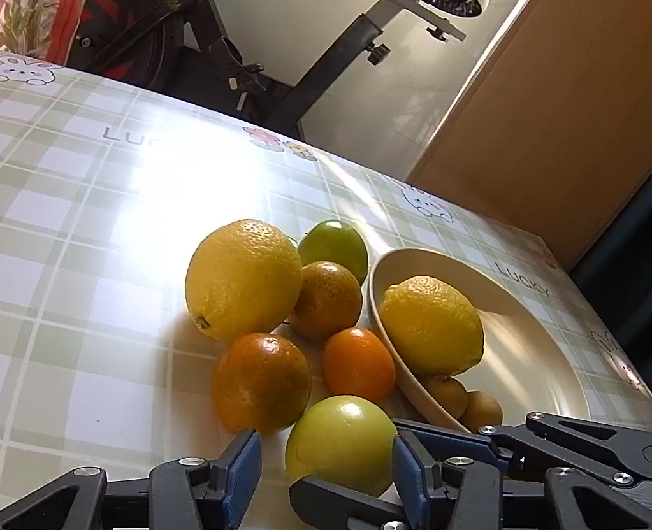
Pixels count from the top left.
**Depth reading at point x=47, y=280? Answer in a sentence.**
It's 20.2 cm away.

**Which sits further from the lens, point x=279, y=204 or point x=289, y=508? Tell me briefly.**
Point x=279, y=204.

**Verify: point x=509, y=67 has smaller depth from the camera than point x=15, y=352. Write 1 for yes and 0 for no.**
0

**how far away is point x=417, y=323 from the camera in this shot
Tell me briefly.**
Around 24.7 cm.

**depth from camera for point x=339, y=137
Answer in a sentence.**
I'd say 144.8 cm.

